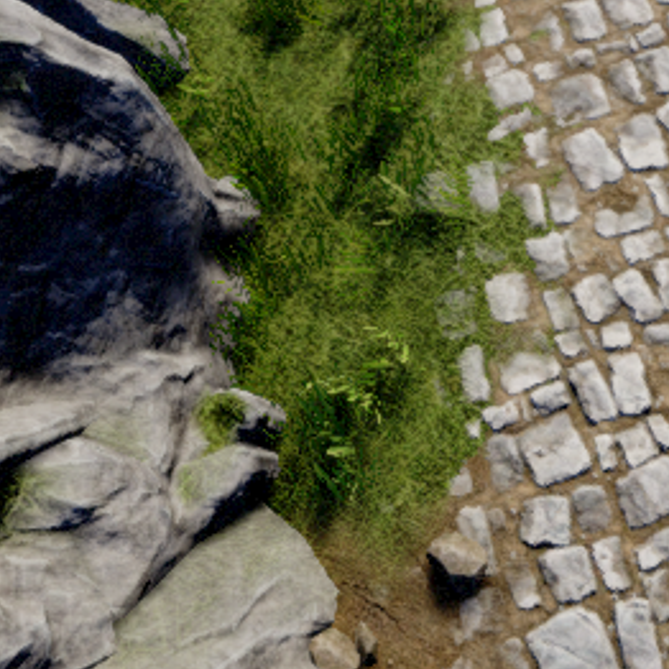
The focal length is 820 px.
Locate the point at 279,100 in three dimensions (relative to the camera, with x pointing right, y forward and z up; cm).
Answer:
(-39, 608, 177)

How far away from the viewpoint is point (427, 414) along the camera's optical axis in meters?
4.92

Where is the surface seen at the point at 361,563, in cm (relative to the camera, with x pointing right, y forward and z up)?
(18, 476, -124)

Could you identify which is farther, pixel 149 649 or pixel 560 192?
pixel 560 192

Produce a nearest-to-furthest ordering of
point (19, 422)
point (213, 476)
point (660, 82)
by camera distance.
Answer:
point (19, 422) < point (213, 476) < point (660, 82)

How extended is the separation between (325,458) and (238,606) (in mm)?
931

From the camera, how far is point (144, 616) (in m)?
4.21

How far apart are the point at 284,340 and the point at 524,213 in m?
1.74

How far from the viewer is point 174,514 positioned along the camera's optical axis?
4.45m

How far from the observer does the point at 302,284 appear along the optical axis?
539 centimetres

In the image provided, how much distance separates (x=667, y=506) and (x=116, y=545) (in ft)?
9.43

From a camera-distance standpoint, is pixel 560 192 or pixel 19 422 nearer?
pixel 19 422

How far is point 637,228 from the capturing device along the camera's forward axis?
16.1ft

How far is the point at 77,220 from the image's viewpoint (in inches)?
164

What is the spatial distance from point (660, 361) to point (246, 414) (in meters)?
2.42

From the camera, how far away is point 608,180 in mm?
5035

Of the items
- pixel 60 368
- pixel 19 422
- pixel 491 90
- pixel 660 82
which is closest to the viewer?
pixel 19 422

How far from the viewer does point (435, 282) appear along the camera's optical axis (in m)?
5.15

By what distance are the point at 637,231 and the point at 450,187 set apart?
47.7 inches

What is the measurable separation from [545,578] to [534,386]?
105cm

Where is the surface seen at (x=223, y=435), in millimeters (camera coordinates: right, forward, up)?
(-583, 4780, -531)

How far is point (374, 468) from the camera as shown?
472 centimetres

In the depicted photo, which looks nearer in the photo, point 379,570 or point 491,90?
point 379,570
